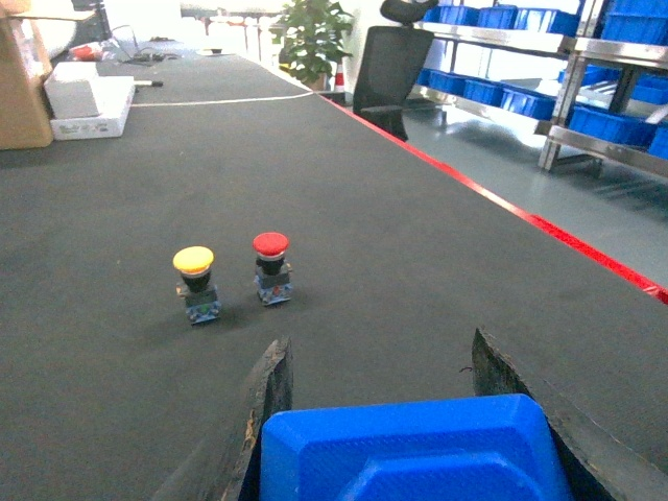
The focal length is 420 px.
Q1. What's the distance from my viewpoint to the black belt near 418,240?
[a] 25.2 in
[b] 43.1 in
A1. a

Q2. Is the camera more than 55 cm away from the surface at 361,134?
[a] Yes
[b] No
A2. a

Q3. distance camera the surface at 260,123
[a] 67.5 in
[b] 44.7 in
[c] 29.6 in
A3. b

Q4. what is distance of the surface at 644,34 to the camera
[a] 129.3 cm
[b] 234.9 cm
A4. b

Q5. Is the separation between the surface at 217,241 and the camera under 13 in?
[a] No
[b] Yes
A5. a

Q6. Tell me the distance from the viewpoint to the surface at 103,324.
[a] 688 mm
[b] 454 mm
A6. b

